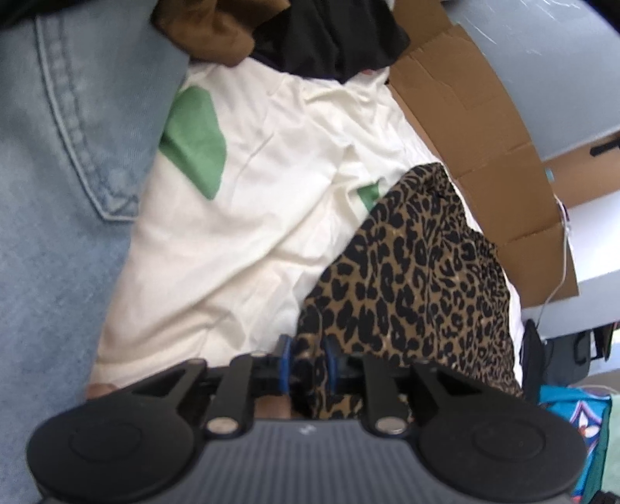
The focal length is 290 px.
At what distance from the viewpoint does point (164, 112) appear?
0.118m

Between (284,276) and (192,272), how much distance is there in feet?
0.196

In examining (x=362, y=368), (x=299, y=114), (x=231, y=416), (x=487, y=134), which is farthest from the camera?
(x=487, y=134)

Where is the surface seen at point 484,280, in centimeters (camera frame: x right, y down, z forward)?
(27.0, 1.7, 38.4)

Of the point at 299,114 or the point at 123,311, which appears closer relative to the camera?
the point at 123,311

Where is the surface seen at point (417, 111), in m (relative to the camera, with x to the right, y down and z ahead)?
(0.227, -0.322, 0.500)

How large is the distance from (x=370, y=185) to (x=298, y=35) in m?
0.155

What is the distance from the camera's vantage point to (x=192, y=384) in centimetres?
7.6

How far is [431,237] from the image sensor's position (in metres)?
0.293

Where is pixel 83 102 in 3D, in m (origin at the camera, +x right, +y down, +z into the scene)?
(-0.078, -0.059, 0.066)

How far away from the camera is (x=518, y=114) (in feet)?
1.279

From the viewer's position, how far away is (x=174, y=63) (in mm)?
125

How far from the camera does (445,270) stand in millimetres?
324

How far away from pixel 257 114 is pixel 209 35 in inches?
3.13

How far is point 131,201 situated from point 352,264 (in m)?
0.147

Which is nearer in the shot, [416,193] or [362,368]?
[362,368]

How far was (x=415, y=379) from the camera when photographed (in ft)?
0.276

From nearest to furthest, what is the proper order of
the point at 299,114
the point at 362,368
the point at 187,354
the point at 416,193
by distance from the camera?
the point at 362,368 → the point at 187,354 → the point at 299,114 → the point at 416,193

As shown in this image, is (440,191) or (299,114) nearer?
(299,114)

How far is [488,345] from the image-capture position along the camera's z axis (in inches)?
13.29

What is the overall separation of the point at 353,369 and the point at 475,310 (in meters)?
0.292

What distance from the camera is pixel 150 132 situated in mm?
109

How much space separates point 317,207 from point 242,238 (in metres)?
0.071
